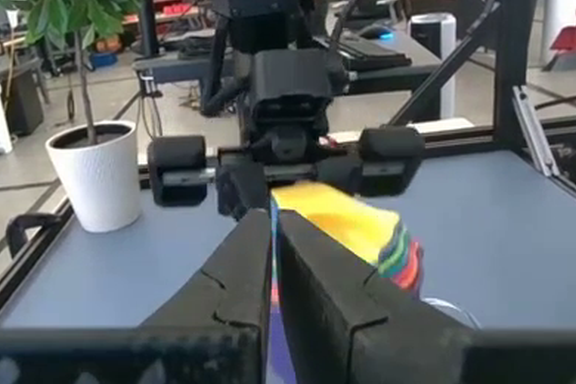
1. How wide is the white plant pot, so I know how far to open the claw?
10.6 centimeters
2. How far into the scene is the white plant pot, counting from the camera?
65.8 centimeters
